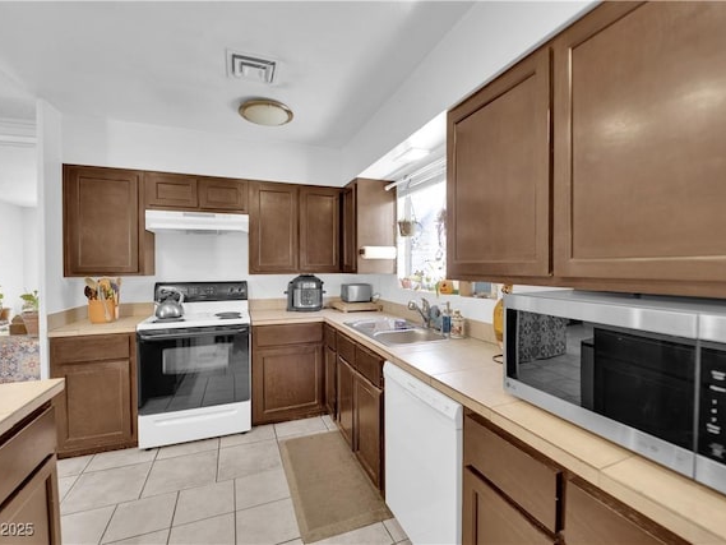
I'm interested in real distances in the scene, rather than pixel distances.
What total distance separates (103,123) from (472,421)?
340 centimetres

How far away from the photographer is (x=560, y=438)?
896 millimetres

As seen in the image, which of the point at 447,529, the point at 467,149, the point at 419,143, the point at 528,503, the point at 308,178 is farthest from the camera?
the point at 308,178

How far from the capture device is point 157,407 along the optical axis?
254cm

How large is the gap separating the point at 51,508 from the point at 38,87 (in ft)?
8.33

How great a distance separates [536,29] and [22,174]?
14.1 ft

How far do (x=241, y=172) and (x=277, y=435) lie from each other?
230 centimetres

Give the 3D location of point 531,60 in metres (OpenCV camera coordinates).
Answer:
(0.61, -0.77, 1.23)

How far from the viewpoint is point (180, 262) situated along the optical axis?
315cm

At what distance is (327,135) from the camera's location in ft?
10.2

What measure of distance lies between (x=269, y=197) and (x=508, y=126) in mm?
2346

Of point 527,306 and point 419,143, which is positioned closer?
point 527,306

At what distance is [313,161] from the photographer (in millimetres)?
3409

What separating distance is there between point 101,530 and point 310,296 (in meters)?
2.03

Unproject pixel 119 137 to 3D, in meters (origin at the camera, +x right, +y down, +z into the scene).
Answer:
(-1.98, -1.10, 2.81)

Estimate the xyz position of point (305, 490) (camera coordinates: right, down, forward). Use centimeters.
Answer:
(-34, 131, 205)

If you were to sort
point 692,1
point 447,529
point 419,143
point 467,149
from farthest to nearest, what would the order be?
point 419,143 > point 467,149 > point 447,529 > point 692,1

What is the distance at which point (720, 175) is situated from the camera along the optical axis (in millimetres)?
718

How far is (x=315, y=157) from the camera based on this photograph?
342 cm

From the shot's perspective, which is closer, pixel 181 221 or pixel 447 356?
pixel 447 356

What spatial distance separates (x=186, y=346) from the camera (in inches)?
102

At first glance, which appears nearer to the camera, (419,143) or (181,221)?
(419,143)

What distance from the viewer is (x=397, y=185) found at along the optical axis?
309 centimetres
